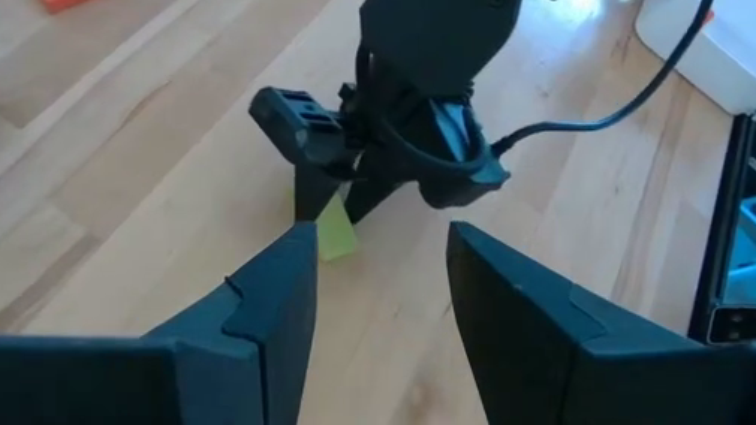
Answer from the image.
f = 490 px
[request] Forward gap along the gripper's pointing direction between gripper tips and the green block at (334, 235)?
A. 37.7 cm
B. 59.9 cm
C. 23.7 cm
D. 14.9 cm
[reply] C.
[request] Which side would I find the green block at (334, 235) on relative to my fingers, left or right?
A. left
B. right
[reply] A.
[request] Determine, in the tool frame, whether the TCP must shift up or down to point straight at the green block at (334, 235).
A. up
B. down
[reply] B.
